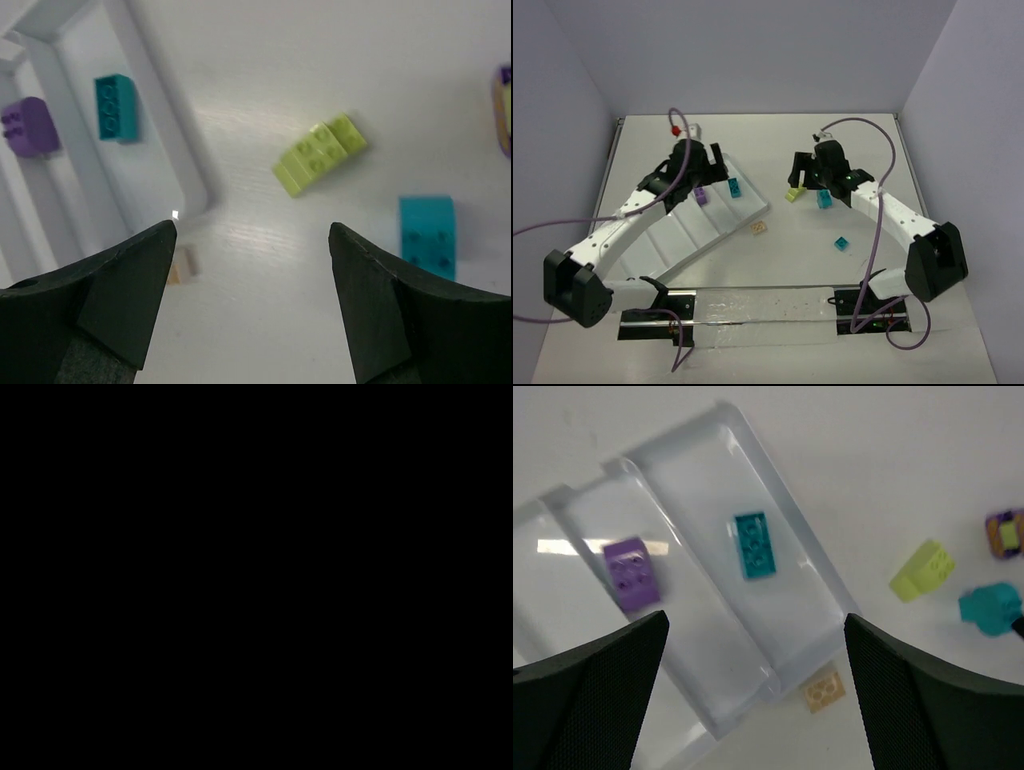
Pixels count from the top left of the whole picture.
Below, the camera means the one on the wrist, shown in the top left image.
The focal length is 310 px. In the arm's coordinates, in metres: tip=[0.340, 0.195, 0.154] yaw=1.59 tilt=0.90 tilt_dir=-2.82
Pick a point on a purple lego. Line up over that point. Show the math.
Purple lego: at (29, 126)
Where the gripper would land: (312, 207)
Error right in the picture ≈ -0.298 m
Error up in the picture ≈ 0.083 m
Picture right, in the arm's axes = (cos(yaw), sin(yaw)) = (cos(1.59), sin(1.59)) = (-0.019, 1.000)
Picture up, in the arm's axes = (-sin(yaw), cos(yaw)) = (-1.000, -0.019)
Move = error right × picture right + error up × picture up = -0.298 × (-0.019, 1.000) + 0.083 × (-1.000, -0.019) = (-0.077, -0.300) m
New position = tip + move = (0.340, 0.195) + (-0.077, -0.300) = (0.263, -0.105) m
Distance to move = √((-0.077)² + (-0.300)²) = 0.310 m
Lined up already (within 0.02 m)? 0.310 ≥ 0.02, so no
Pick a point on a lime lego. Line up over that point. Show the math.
Lime lego: at (319, 153)
Where the gripper would land: (312, 207)
Error right in the picture ≈ 0.014 m
Error up in the picture ≈ 0.044 m
Picture right, in the arm's axes = (cos(yaw), sin(yaw)) = (cos(1.59), sin(1.59)) = (-0.019, 1.000)
Picture up, in the arm's axes = (-sin(yaw), cos(yaw)) = (-1.000, -0.019)
Move = error right × picture right + error up × picture up = 0.014 × (-0.019, 1.000) + 0.044 × (-1.000, -0.019) = (-0.044, 0.013) m
New position = tip + move = (0.340, 0.195) + (-0.044, 0.013) = (0.296, 0.208) m
Distance to move = √((-0.044)² + 0.013²) = 0.046 m
Lined up already (within 0.02 m)? 0.046 ≥ 0.02, so no
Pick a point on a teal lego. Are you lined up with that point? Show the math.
Teal lego: at (115, 107)
Where the gripper would land: (312, 207)
Error right in the picture ≈ -0.193 m
Error up in the picture ≈ 0.098 m
Picture right, in the arm's axes = (cos(yaw), sin(yaw)) = (cos(1.59), sin(1.59)) = (-0.019, 1.000)
Picture up, in the arm's axes = (-sin(yaw), cos(yaw)) = (-1.000, -0.019)
Move = error right × picture right + error up × picture up = -0.193 × (-0.019, 1.000) + 0.098 × (-1.000, -0.019) = (-0.094, -0.195) m
New position = tip + move = (0.340, 0.195) + (-0.094, -0.195) = (0.246, 0.000) m
Distance to move = √((-0.094)² + (-0.195)²) = 0.216 m
Lined up (within 0.02 m)? 0.216 ≥ 0.02, so no
